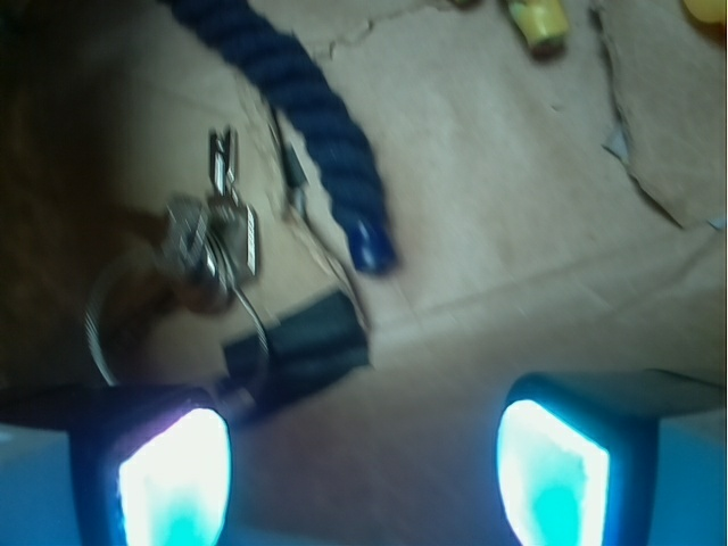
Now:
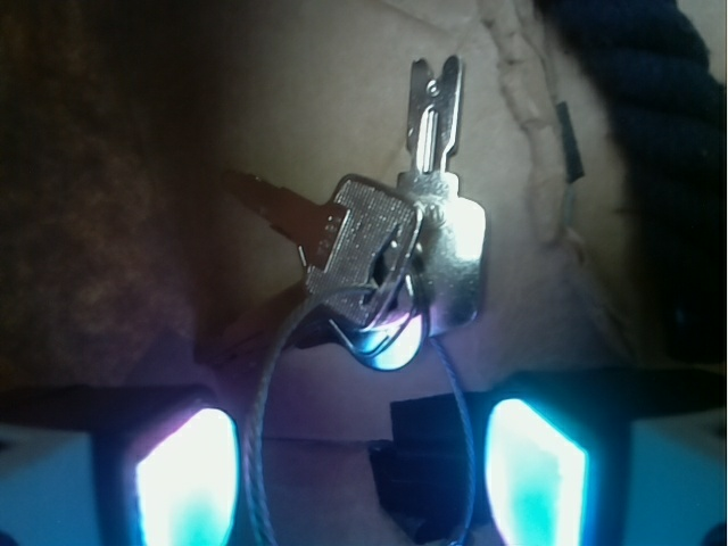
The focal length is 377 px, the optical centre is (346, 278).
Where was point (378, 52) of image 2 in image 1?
[191, 128]
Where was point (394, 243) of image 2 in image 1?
[195, 227]
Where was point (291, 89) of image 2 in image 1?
[147, 152]
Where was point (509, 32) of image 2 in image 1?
[251, 110]
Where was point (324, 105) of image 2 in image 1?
[165, 159]
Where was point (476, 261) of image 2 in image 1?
[250, 235]
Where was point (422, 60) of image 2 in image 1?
[214, 130]
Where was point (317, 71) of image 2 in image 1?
[161, 141]
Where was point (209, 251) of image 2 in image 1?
[101, 258]
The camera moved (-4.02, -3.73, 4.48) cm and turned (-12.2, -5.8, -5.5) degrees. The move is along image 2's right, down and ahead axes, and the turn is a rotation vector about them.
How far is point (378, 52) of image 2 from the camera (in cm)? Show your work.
In image 1: (191, 128)
Lens distortion: small
Corrected for the turn = (191, 128) rotated by (12.2, 5.8, 5.5) degrees = (239, 18)
Disparity in x = 239 - 378 = -139 px
Pixels from centre = 239 - 346 = -107 px
Depth = (focal length * move right - pixels from centre * move ahead) / disparity = (377 * (-4.02) - (-107) * 4.48) / (-139) = (-1515.54 - (-479.36)) / (-139) = -1036.18 / (-139) = 7.5 cm
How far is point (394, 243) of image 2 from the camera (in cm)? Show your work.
In image 1: (195, 227)
Lens distortion: small
Corrected for the turn = (195, 227) rotated by (12.2, 5.8, 5.5) degrees = (240, 132)
Disparity in x = 240 - 394 = -154 px
Pixels from centre = 240 - 346 = -106 px
Depth = (focal length * move right - pixels from centre * move ahead) / disparity = (377 * (-4.02) - (-106) * 4.48) / (-154) = (-1515.54 - (-474.88)) / (-154) = -1040.66 / (-154) = 6.8 cm
